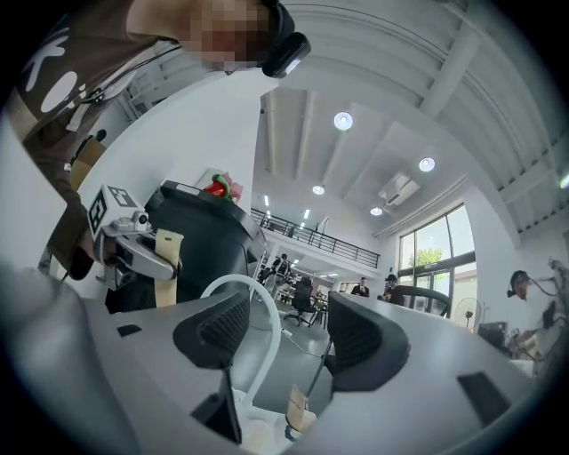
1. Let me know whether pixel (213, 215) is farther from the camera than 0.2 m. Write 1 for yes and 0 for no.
1
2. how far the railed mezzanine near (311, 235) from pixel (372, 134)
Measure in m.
5.0
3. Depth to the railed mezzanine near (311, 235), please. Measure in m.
6.5
